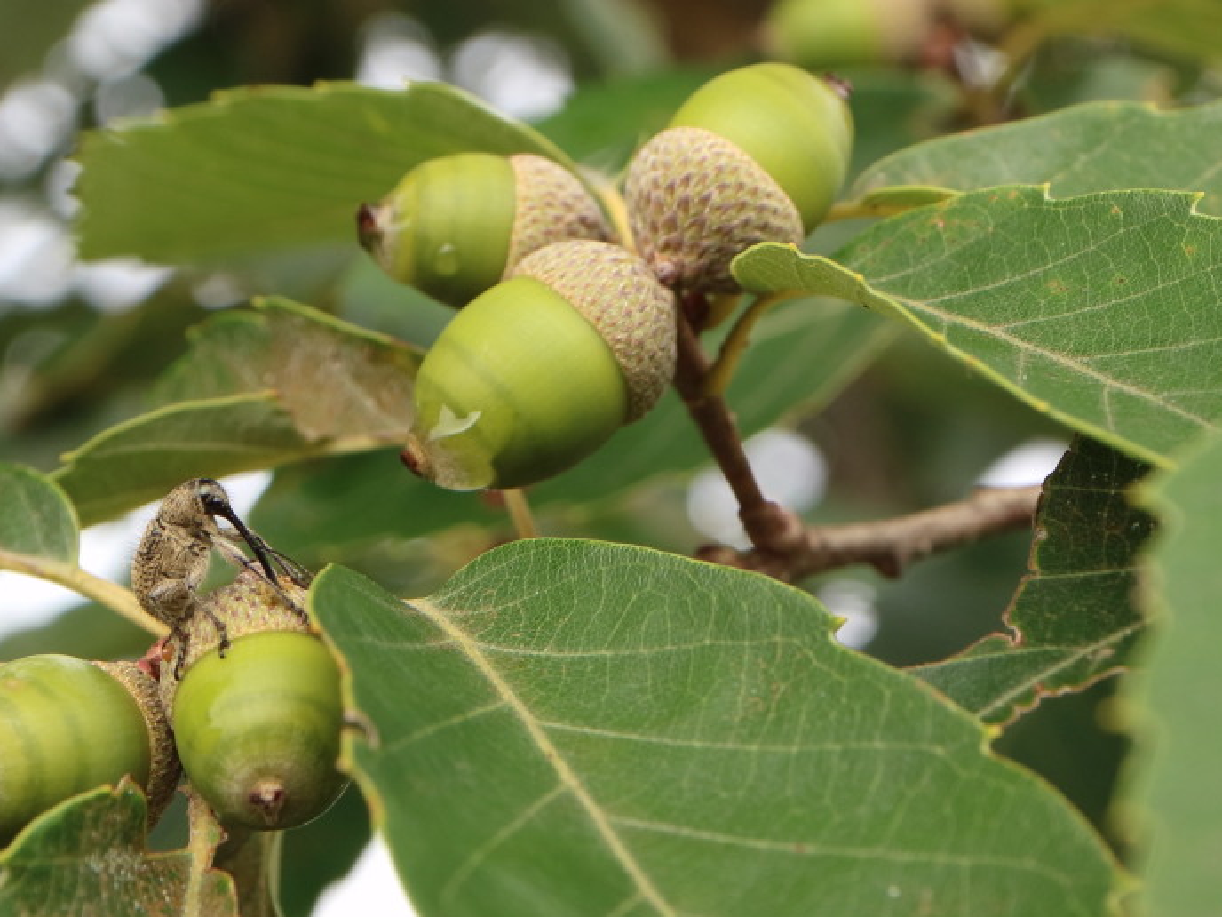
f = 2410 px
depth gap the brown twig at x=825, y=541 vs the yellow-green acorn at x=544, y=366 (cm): 3.6
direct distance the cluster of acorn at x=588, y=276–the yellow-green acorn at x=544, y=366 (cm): 0.9
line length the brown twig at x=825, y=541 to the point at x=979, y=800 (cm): 6.1
